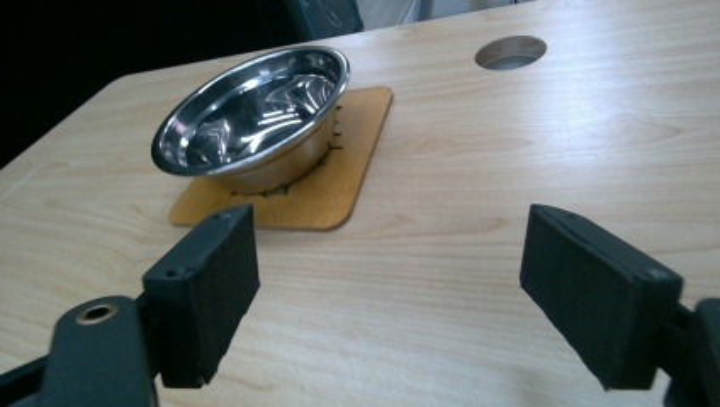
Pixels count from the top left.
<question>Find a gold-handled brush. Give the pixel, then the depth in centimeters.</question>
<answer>not in the image</answer>
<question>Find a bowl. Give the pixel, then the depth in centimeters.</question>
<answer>(255, 109), 27.7 centimeters</answer>
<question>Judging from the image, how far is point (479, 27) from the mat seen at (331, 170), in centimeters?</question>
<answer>19.3</answer>
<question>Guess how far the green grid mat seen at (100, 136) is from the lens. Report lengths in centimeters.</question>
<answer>not in view</answer>
